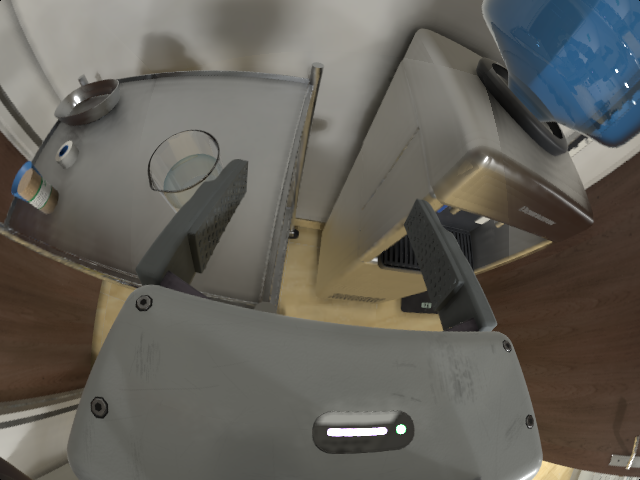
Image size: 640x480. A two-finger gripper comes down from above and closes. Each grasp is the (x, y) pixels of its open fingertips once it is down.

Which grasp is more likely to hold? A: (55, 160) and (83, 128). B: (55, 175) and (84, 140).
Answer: B

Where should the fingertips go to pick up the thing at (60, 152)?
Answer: [[58, 170], [80, 143]]

